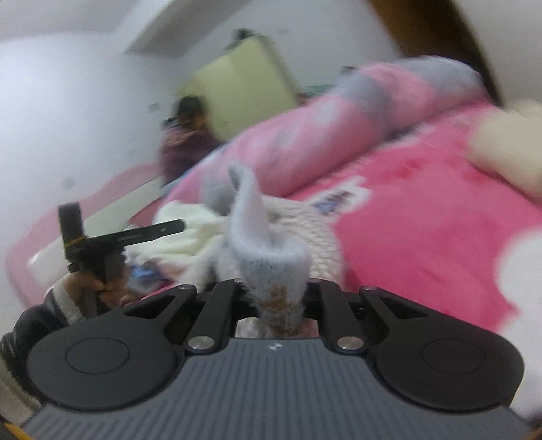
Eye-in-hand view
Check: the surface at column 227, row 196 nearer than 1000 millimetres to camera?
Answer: Yes
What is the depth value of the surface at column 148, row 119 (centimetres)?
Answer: 212.6 centimetres
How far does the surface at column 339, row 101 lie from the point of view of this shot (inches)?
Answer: 29.4 inches
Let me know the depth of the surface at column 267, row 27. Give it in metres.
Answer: 2.200 metres
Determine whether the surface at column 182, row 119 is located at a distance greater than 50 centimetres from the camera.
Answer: Yes
